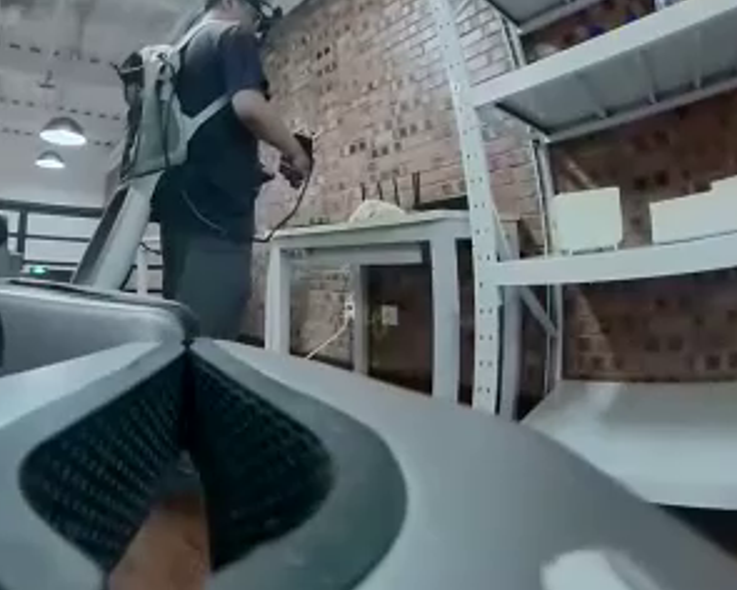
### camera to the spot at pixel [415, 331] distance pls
1.73 m.

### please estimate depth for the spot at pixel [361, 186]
1.85 m.

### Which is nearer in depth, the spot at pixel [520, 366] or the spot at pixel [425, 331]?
The spot at pixel [520, 366].

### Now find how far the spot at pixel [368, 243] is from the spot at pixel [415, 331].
0.62 m.

